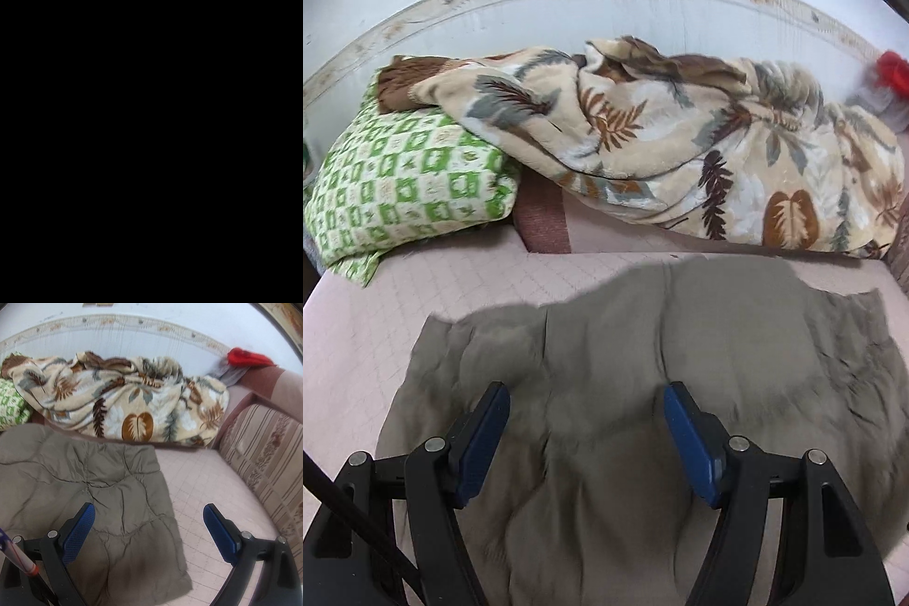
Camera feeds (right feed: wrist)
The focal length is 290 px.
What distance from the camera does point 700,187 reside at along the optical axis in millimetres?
390

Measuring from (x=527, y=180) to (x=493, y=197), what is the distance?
3.91 inches

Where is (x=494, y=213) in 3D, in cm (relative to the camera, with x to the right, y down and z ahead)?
(-14.7, -12.1, 35.0)

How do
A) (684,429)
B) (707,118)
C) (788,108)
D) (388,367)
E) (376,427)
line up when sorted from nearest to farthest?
(684,429) → (376,427) → (388,367) → (707,118) → (788,108)

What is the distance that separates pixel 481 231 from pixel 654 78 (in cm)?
42.5

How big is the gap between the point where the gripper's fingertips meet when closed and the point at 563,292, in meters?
0.279

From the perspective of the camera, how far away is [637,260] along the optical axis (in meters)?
0.457

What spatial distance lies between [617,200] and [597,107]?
149mm

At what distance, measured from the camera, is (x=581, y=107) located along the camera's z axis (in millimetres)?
351

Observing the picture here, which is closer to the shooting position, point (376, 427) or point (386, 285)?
point (376, 427)

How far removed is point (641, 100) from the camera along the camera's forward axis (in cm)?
37.6

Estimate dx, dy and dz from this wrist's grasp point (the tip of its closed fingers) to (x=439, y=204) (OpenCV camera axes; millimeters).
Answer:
(-214, -175, 195)

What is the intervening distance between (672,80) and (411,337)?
58.3 cm

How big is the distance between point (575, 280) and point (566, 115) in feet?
0.806

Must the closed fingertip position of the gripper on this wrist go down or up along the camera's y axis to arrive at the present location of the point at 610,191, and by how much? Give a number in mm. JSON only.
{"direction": "up", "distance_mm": 194}

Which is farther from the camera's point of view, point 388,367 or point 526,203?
point 526,203

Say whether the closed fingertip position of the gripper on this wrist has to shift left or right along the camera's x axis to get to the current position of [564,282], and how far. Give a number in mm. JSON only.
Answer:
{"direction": "left", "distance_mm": 51}

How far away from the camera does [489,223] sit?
49.5cm

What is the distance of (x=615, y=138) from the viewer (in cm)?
36.9

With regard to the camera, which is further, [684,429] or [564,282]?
[564,282]

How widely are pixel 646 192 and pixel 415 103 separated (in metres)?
0.415

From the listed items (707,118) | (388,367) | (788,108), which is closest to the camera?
(388,367)

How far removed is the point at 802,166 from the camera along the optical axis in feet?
1.207

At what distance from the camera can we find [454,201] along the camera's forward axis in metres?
0.324

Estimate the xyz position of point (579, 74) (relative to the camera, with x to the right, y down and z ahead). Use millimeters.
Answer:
(-38, -396, 379)

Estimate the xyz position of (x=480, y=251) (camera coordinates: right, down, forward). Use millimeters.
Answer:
(-211, -89, 449)

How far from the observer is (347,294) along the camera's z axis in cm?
38.1
